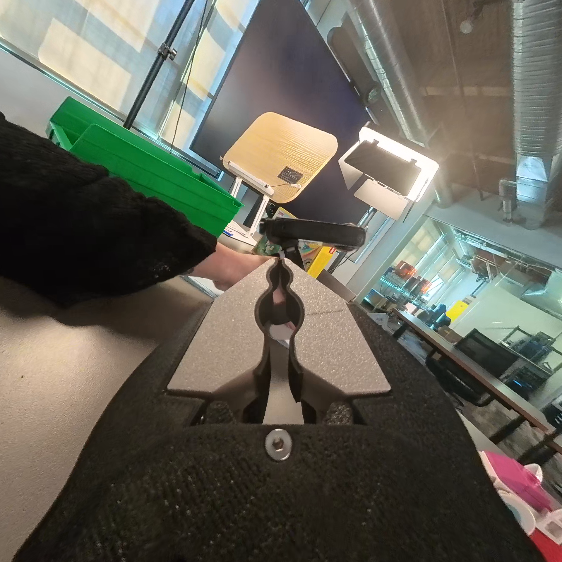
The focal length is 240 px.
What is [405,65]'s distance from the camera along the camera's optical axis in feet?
8.39

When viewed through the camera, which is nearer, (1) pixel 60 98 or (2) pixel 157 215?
(2) pixel 157 215

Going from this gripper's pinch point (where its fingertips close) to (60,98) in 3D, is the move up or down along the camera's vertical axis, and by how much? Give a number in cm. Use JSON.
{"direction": "up", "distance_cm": 149.1}

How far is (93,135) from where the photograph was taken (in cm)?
30.9

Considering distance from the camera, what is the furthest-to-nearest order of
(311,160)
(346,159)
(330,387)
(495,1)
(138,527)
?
(495,1), (311,160), (346,159), (330,387), (138,527)

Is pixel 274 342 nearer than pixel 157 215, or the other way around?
pixel 157 215

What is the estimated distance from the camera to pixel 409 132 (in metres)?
3.28

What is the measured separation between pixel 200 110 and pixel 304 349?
3193 millimetres

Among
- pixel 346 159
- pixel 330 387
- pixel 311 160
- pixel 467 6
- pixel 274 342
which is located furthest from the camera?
pixel 467 6

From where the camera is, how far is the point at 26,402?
11.8cm

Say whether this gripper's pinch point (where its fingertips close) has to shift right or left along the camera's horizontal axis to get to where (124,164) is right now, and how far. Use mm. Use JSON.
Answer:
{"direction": "left", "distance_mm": 233}

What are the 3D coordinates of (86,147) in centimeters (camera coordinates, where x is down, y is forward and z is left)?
(-17.8, 31.3, 25.9)

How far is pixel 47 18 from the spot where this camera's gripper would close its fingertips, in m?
3.05

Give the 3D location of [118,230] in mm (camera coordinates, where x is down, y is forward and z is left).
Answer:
(-42, 195, 134)

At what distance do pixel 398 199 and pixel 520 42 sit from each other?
81.24 inches

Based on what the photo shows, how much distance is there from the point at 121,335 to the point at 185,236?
0.341 feet

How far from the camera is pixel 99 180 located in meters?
0.20

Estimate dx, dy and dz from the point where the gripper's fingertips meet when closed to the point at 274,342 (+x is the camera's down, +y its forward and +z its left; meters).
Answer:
(0.093, 0.153, 0.007)

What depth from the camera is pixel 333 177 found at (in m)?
2.03

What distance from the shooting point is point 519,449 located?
10.728 feet

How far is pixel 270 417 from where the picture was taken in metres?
0.20

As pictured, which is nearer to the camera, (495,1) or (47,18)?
(47,18)

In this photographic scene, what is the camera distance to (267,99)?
1.45m

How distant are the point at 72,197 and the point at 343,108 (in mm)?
2031

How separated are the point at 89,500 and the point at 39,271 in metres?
0.20

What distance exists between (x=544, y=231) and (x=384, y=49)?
3766 millimetres

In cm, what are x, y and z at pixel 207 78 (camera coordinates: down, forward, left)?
(-207.8, 241.8, 74.9)
